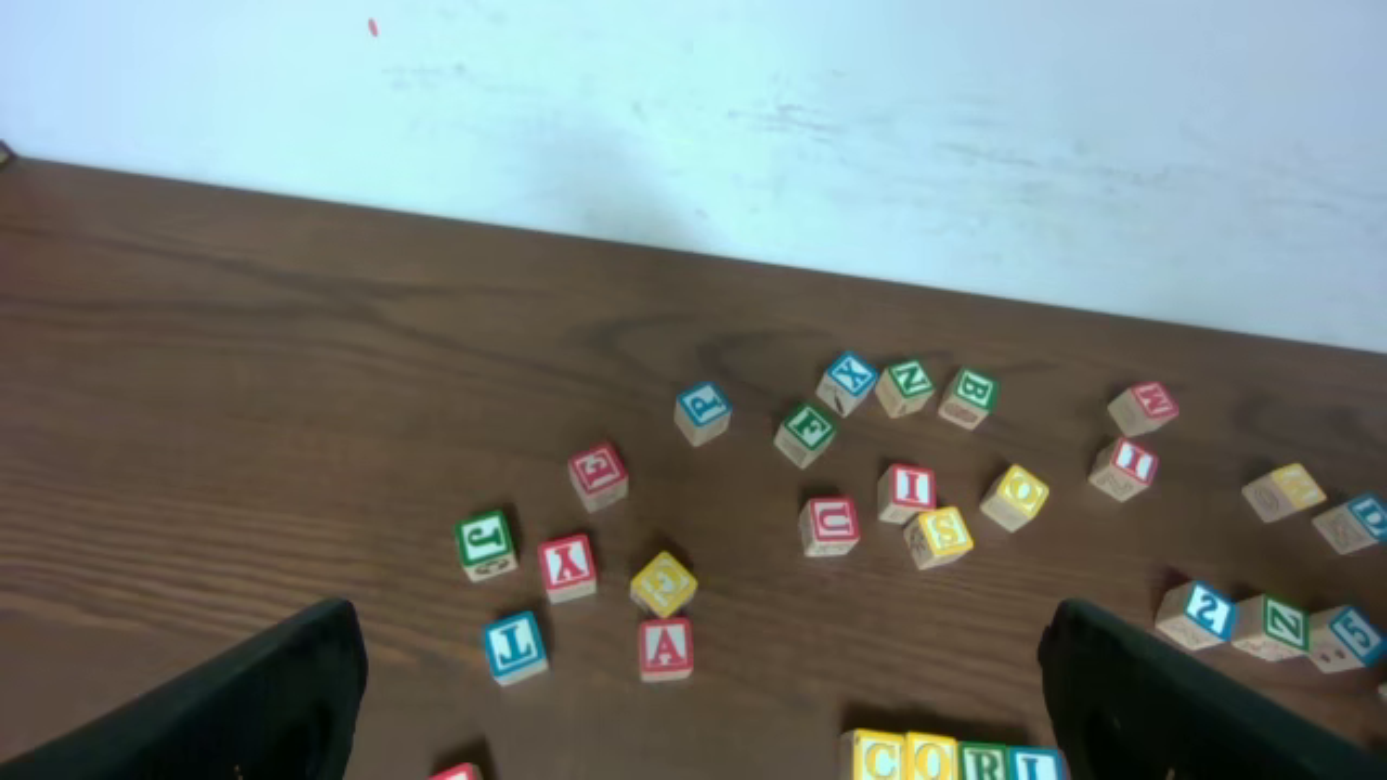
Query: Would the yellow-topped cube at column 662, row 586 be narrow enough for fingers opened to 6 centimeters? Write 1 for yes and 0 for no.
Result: 1
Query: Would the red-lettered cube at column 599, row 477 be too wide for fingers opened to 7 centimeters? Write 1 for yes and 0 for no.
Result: 0
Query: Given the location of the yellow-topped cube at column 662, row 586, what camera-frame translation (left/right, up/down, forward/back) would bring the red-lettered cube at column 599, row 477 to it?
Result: Right 4.2 centimeters / down 6.2 centimeters / back 3.1 centimeters
